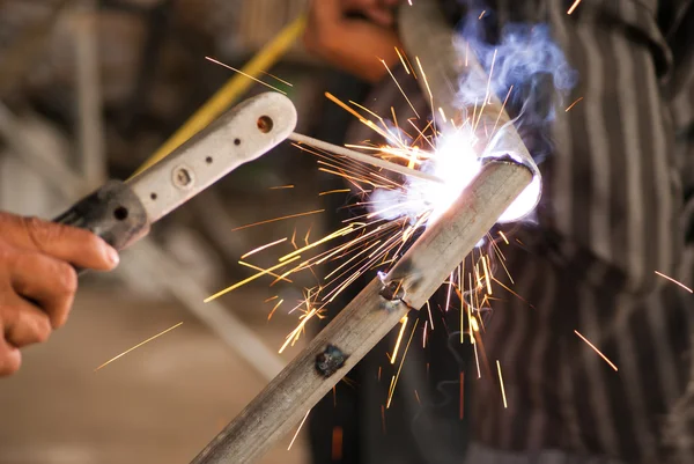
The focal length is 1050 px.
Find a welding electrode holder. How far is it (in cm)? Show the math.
Position in the image: (184, 170)
Edge pixels: (82, 228), (293, 105)
Span in pixels = sqrt((293 - 82)**2 + (228 - 105)**2) = 244 px
Real span ~ 14.8 cm
Depth = focal length * real span / span in pixels = 1050 * 14.8 / 244 = 63.7 cm
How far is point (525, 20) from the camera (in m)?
0.737
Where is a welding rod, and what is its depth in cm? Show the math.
Position in the image: (362, 157)
Edge pixels: (289, 135), (442, 182)
Span in pixels = sqrt((442 - 289)**2 + (182 - 135)**2) = 160 px
Real span ~ 9.6 cm
Depth = focal length * real span / span in pixels = 1050 * 9.6 / 160 = 63.0 cm
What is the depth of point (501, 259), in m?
0.824
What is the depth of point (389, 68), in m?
0.831
